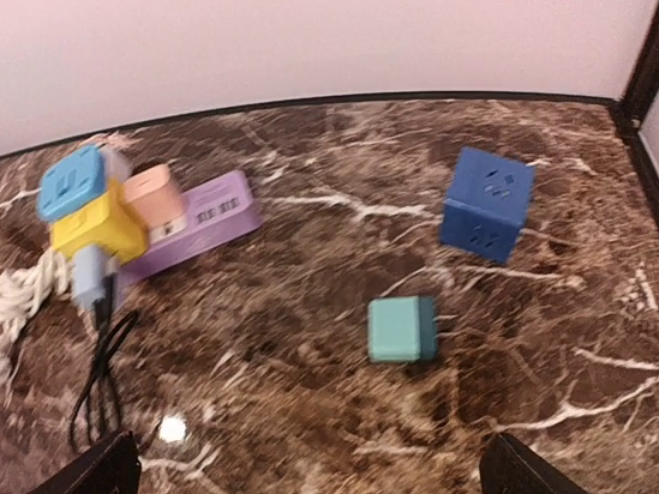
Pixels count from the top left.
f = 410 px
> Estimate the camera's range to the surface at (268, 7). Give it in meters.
Approximately 0.367 meters.
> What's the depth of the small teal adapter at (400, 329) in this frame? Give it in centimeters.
Approximately 27.1 centimeters.
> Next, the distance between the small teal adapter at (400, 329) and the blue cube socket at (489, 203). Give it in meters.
Approximately 0.107 meters.
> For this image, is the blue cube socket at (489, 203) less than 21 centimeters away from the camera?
No.
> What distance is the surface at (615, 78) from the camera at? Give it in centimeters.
Approximately 38.6 centimeters.
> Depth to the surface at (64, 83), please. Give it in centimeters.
Approximately 43.9 centimeters.
